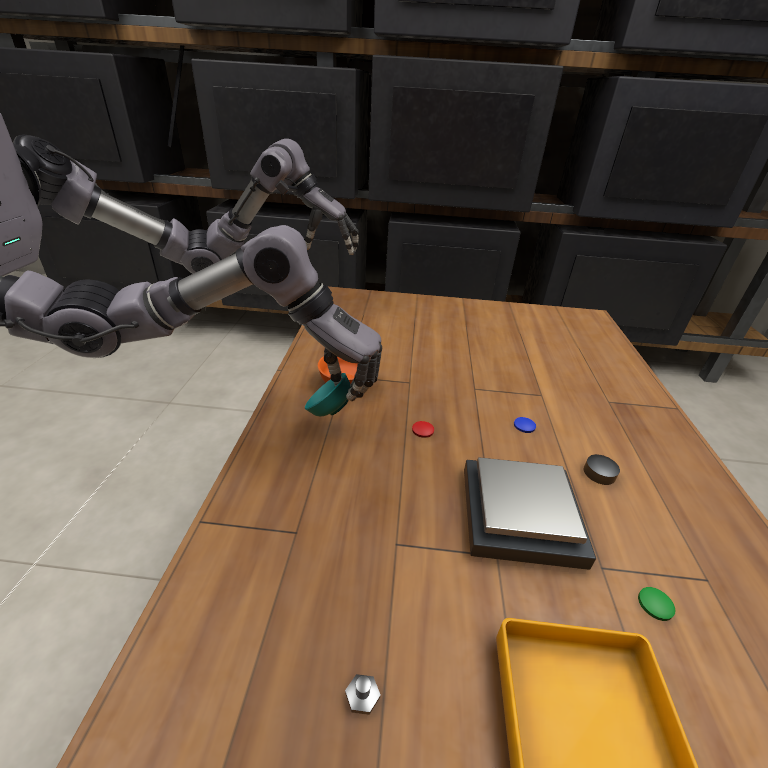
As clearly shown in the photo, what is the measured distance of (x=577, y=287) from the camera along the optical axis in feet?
6.918

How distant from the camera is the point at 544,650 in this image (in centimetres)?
45.5

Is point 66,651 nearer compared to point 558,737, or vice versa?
point 558,737

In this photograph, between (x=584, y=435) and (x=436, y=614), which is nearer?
(x=436, y=614)

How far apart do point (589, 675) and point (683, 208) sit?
210.3cm

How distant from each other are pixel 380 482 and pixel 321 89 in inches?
69.80

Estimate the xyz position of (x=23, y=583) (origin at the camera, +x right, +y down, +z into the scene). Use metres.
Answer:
(-1.101, 0.609, 1.313)

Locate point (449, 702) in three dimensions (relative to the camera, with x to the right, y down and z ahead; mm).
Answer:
(63, 307, 415)

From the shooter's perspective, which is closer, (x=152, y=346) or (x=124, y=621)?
(x=124, y=621)

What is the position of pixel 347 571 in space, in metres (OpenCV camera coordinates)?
(-0.044, 0.227, 0.521)

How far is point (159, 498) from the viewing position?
5.249 feet

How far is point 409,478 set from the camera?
2.130 feet

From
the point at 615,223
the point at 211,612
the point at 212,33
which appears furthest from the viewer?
the point at 615,223

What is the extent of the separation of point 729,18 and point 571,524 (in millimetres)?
2014

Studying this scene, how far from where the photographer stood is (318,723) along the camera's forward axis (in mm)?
396

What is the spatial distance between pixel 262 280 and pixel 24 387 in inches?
88.39

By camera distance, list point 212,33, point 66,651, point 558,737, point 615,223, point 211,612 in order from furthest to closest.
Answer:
point 615,223 > point 212,33 > point 66,651 > point 211,612 > point 558,737

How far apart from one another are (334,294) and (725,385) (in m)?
2.442

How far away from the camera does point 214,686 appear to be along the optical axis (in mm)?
416

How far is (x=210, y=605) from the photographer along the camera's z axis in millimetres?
479

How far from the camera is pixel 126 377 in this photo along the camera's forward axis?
2214 mm

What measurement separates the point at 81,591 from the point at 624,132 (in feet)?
8.326

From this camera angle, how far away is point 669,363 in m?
2.620
